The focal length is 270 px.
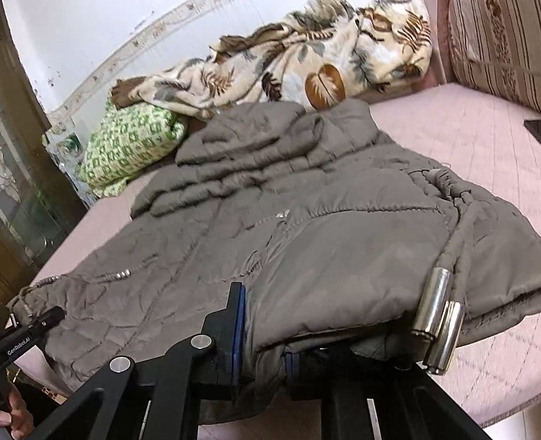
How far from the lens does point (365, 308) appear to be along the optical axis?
0.071 m

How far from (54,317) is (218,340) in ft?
0.975

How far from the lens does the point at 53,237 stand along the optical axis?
3.288 feet

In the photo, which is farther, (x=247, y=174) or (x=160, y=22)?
(x=160, y=22)

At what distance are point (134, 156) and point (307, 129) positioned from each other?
2.125 ft

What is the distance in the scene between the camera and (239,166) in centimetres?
40.4

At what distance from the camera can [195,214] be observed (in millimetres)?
389

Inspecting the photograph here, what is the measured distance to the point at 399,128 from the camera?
43.4 centimetres

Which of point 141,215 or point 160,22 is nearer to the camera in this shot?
point 141,215

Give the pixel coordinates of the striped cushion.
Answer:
(527,36)

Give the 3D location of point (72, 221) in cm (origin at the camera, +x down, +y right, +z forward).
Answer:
(0.9, -105.3, 112.0)

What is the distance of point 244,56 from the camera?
719 millimetres

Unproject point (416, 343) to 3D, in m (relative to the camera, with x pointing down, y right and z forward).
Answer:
(0.037, 0.044, 0.064)

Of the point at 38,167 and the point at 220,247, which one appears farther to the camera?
the point at 38,167

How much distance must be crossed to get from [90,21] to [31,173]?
2.699 feet

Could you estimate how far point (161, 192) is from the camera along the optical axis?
45.3 cm

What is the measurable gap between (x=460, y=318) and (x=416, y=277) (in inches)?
0.79

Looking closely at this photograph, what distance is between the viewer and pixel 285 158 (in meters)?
0.383
